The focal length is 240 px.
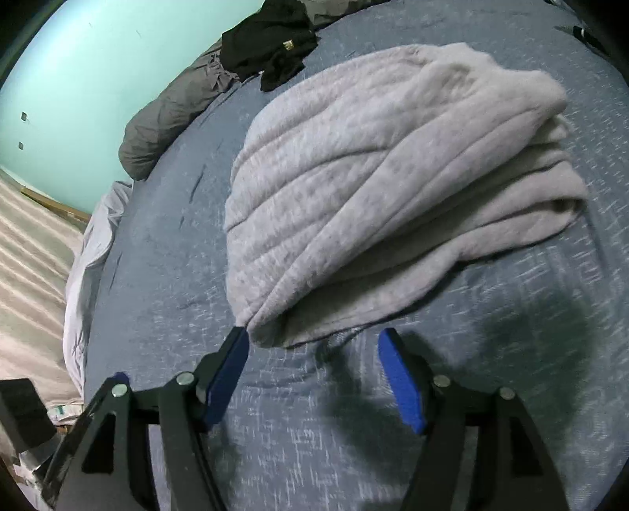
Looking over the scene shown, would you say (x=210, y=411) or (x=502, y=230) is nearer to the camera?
(x=210, y=411)

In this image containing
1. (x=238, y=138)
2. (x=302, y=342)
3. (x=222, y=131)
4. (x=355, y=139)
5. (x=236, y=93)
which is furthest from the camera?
(x=236, y=93)

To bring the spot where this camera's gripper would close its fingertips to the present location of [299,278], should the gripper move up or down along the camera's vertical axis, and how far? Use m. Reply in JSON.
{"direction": "up", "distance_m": 0.032}

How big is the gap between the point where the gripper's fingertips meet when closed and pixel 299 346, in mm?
37

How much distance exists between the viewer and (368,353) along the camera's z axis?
13.2 centimetres

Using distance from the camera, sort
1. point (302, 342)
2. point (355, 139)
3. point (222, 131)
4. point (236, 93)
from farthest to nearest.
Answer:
point (236, 93) → point (222, 131) → point (302, 342) → point (355, 139)

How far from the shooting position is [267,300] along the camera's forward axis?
12.6 cm

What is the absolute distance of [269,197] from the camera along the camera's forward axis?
0.127 metres

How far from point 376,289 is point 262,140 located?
0.119 metres

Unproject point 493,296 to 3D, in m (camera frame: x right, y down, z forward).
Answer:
(0.098, 0.015, 0.105)

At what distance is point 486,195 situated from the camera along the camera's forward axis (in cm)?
9.5

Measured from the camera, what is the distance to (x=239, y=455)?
14.6cm

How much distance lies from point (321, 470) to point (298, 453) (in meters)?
0.021

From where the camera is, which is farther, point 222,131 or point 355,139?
point 222,131

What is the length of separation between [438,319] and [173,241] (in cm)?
38.1

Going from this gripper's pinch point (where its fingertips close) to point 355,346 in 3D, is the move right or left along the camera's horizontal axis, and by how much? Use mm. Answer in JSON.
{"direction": "right", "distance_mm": 24}

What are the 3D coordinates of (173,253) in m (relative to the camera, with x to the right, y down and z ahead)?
(-0.218, -0.023, 0.327)

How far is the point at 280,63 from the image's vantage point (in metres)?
0.382

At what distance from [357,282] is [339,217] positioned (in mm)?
50

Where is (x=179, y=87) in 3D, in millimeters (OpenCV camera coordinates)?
(-509, -685, 608)

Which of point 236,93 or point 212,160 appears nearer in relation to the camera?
point 212,160

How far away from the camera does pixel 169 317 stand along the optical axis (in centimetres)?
27.7

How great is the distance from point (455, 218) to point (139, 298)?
487mm

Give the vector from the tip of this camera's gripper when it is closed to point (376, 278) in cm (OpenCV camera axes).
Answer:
(3.4, -3.1, 0.2)

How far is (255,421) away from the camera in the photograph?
5.99 inches

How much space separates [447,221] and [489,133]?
0.166ft

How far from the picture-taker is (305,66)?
36.5cm
